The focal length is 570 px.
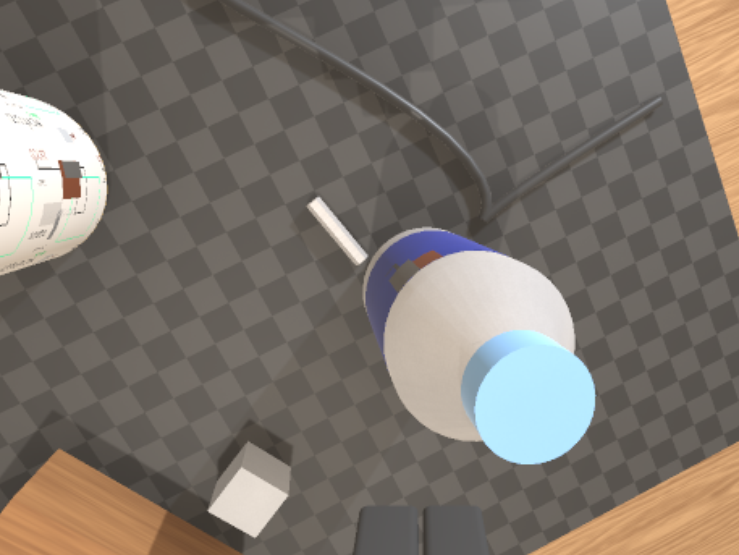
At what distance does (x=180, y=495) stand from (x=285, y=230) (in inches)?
5.33

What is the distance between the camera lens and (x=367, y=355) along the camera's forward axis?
0.884ft

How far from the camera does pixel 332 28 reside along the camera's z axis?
0.243 meters

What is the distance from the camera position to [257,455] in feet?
0.870

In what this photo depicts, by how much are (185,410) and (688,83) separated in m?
0.282

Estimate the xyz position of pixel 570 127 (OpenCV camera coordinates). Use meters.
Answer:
(0.094, -0.070, 0.259)

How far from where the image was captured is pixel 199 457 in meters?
0.270

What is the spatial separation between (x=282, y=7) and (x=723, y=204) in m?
0.229

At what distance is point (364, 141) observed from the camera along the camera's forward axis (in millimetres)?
252

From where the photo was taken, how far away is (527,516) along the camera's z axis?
0.293 m

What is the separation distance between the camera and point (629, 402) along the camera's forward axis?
0.287 metres

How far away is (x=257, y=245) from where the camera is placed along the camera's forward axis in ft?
0.839

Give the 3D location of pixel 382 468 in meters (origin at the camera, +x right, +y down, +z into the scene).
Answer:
(0.007, 0.095, 0.280)
